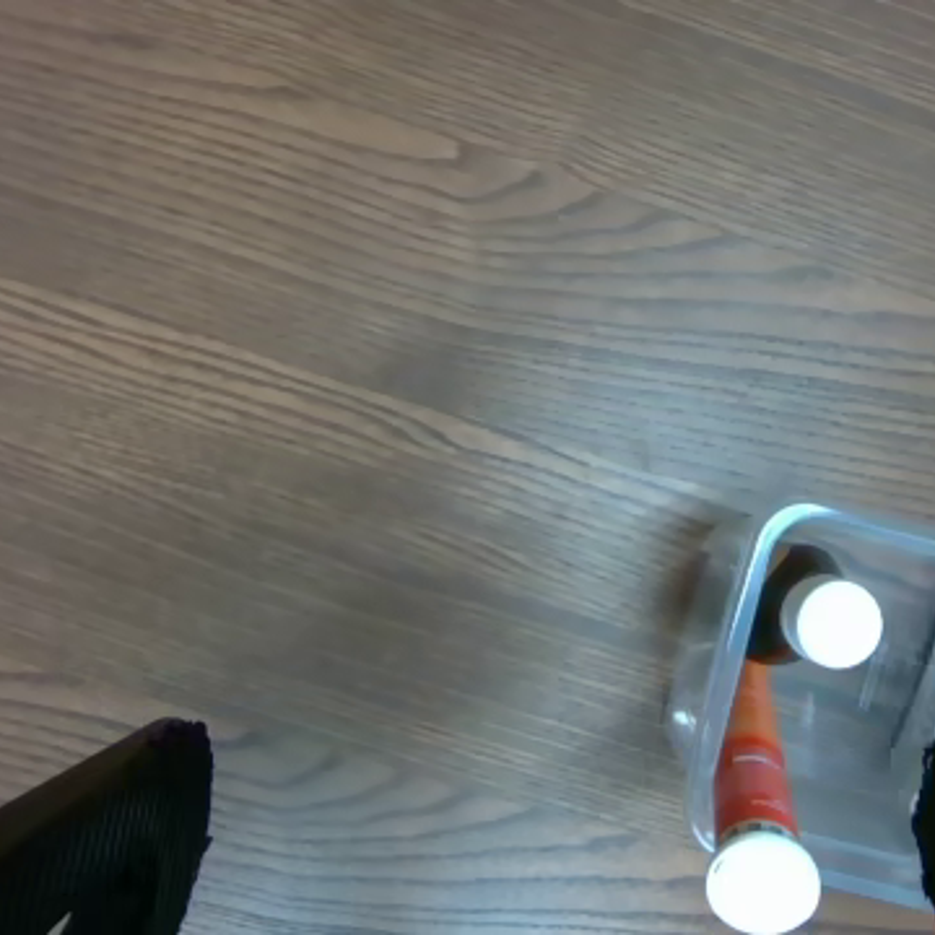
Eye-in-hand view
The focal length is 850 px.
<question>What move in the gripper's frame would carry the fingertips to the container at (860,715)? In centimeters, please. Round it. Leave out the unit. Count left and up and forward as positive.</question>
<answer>[-14, -21, 24]</answer>
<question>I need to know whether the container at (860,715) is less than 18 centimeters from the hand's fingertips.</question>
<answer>no</answer>
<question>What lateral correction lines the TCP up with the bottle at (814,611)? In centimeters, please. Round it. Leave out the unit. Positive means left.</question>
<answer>-8</answer>
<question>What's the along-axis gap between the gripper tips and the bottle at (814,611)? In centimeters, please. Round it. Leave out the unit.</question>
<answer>16</answer>
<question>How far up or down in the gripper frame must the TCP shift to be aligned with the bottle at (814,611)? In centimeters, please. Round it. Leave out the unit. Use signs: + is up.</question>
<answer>-9</answer>
